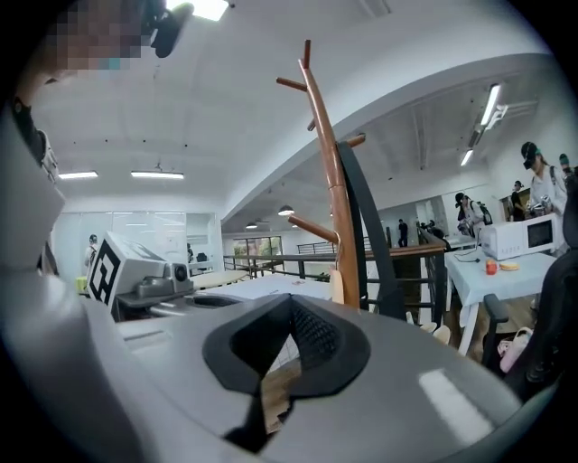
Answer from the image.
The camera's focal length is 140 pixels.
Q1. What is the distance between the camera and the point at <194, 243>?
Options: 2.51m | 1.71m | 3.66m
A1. 3.66m

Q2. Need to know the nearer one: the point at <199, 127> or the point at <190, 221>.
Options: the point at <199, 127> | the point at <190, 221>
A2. the point at <199, 127>

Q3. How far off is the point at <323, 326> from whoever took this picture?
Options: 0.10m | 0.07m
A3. 0.07m

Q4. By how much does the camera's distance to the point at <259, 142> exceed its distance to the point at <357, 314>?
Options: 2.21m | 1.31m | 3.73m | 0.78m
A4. 2.21m

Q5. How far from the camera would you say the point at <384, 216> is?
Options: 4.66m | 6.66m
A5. 4.66m

